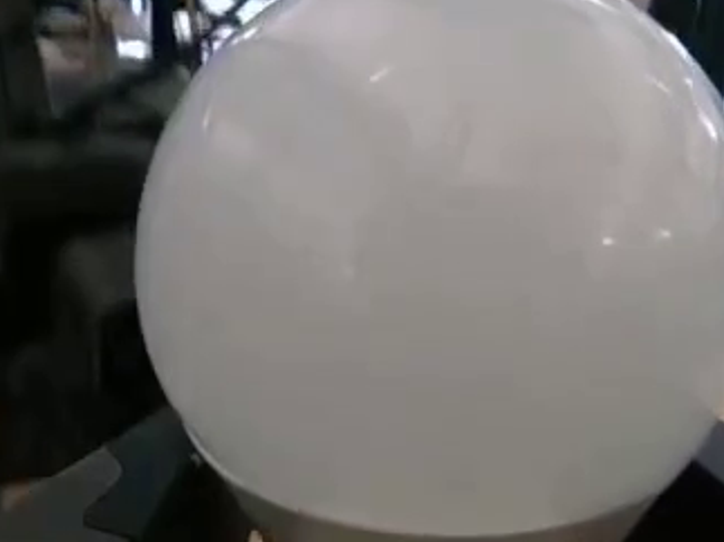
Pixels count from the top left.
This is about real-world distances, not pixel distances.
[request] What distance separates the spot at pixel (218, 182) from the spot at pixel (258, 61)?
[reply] Looks like 0.01 metres.
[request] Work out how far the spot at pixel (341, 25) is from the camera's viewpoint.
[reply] Roughly 0.06 metres.
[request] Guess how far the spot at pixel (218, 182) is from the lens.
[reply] Somewhere near 0.06 metres.
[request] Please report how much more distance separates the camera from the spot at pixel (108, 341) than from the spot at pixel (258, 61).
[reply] Looks like 0.16 metres.
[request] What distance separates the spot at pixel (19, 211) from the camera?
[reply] 0.25 metres or so.
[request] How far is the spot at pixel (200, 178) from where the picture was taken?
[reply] 0.06 metres, roughly.
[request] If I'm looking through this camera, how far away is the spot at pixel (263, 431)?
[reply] 0.06 metres from the camera.
